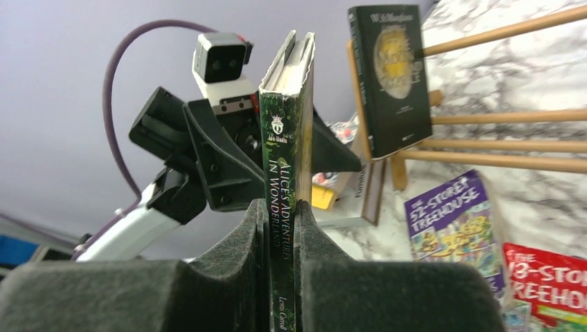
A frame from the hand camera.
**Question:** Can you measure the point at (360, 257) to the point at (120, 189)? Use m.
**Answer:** 0.539 metres

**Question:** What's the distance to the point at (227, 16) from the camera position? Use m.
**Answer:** 0.641 metres

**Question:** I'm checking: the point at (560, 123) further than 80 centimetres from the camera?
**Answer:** no

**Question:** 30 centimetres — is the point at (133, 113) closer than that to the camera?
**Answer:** no

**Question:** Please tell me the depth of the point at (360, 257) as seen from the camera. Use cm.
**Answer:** 55.6 centimetres

